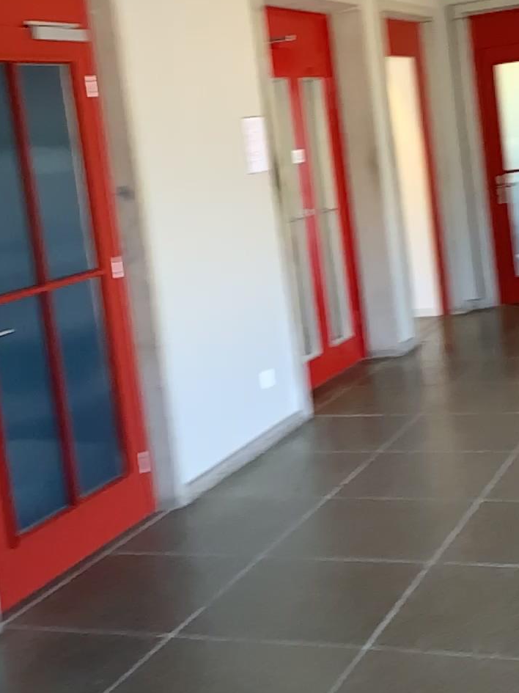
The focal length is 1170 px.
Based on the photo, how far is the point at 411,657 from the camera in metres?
3.52

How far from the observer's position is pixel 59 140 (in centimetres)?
475

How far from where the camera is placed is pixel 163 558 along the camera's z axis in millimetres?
4636

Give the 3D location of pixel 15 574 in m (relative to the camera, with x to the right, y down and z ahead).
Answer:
(-0.86, 0.80, 4.35)

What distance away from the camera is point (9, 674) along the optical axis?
12.4 ft

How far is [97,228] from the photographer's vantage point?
4948 millimetres

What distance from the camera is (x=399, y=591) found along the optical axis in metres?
4.00

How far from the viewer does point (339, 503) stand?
4.98 meters

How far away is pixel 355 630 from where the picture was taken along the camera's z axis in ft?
12.3

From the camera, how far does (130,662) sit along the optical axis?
376 centimetres
